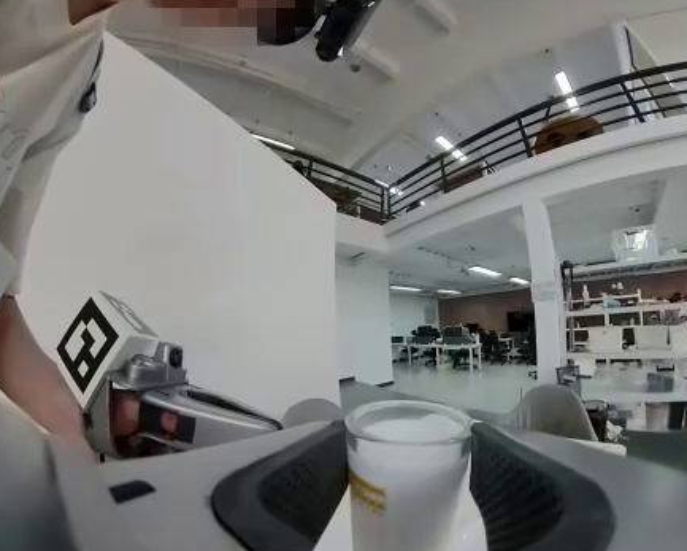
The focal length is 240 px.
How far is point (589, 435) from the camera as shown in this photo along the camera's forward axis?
1.563 feet

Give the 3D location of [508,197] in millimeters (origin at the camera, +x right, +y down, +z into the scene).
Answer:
(1782, -944, 2248)

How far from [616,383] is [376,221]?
4265 millimetres

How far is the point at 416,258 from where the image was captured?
4.49m

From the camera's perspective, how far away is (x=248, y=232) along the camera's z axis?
54.98 inches

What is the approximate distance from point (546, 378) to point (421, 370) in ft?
14.09

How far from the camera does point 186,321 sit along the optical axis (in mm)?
1076

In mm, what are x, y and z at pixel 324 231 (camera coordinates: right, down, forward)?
(-140, -320, 1771)

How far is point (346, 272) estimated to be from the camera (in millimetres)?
5200

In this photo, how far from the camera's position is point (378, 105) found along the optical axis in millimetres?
5086

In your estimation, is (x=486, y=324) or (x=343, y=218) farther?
(x=486, y=324)

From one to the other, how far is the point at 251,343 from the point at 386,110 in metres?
5.56

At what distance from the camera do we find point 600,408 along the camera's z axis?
3.416ft

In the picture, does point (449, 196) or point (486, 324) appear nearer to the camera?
point (449, 196)

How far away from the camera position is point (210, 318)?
45.30 inches

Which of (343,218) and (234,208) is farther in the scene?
(343,218)

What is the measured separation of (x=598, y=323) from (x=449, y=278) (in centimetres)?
434.8

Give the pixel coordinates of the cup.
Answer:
(408, 510)
